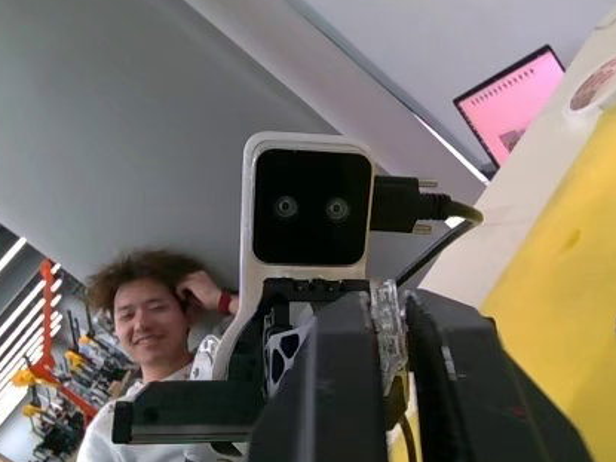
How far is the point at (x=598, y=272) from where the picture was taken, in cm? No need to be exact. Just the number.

41

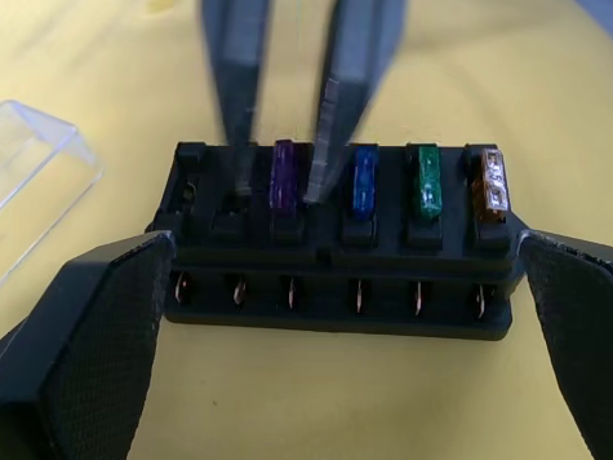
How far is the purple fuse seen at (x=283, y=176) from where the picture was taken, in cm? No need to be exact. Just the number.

13

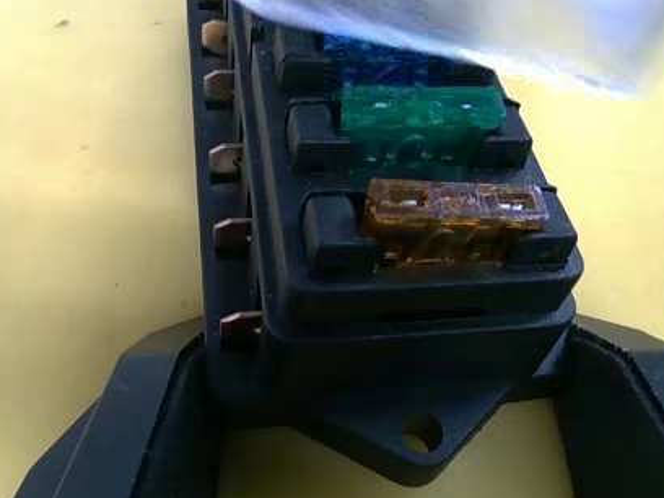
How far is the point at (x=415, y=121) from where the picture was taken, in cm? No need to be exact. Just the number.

8

